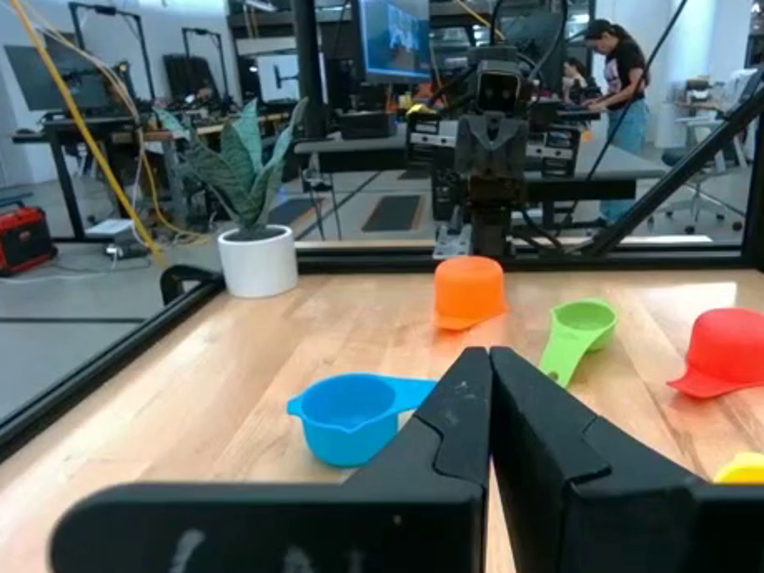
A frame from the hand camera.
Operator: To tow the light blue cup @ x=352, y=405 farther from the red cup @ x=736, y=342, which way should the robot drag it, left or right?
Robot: left
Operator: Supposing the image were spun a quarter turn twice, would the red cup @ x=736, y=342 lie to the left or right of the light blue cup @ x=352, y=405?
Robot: left
